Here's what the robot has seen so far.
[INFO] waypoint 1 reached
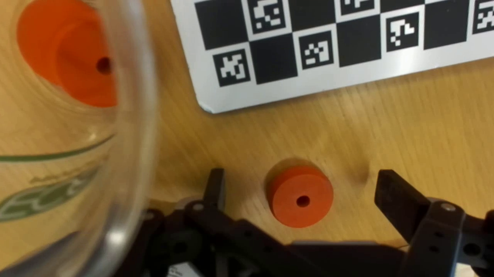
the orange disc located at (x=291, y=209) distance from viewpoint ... 16.2 cm
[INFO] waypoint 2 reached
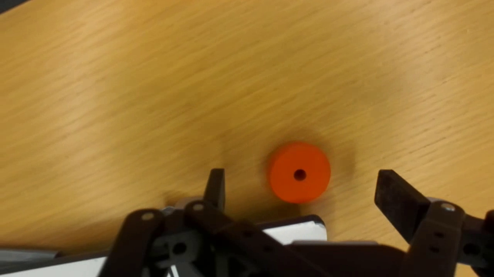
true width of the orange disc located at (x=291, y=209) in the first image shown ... 3.7 cm
